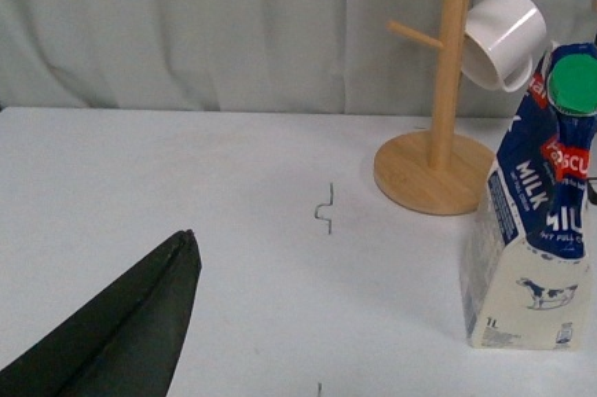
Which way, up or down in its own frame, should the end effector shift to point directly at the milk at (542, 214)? down
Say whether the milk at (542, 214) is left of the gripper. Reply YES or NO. NO
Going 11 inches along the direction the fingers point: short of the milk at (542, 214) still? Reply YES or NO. NO
